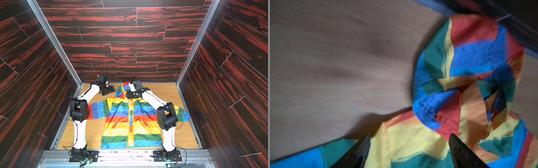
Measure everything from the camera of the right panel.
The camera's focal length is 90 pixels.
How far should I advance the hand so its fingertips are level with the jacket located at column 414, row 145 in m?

Roughly 0.053 metres ahead of the tips.

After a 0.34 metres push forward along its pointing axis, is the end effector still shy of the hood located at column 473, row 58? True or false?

False

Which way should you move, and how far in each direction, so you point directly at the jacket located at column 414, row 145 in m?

It needs 0.019 metres to the right and 0.098 metres down.

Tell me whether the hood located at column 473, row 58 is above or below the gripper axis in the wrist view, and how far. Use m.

Roughly 0.043 metres up.

